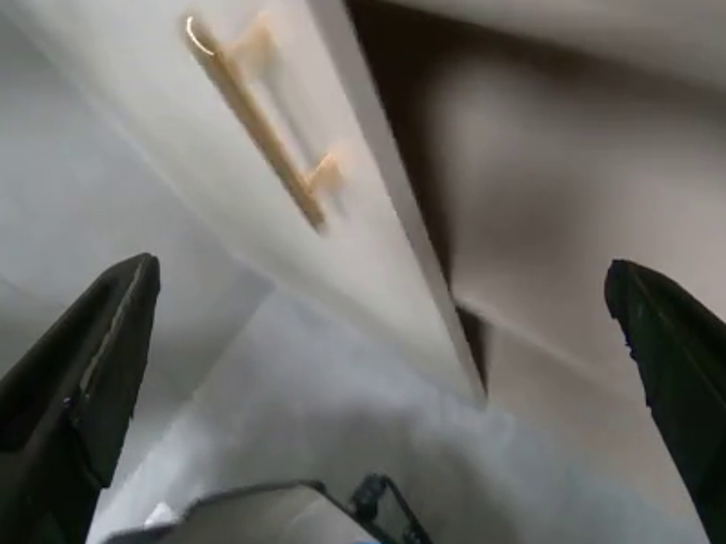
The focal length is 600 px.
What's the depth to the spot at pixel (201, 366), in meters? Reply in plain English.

Along the camera's viewing axis, the spot at pixel (201, 366) is 0.911m out.

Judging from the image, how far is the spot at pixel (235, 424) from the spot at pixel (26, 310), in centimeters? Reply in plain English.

The estimated distance from the spot at pixel (26, 310) to the spot at pixel (235, 424) is 36.4cm.

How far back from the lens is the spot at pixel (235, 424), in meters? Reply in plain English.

In camera coordinates, the spot at pixel (235, 424) has a depth of 0.901m.

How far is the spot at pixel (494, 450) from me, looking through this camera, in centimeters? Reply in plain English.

From where the picture was taken, the spot at pixel (494, 450) is about 78.5cm away.

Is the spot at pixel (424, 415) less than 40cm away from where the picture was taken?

No.

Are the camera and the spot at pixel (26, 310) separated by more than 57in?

No.

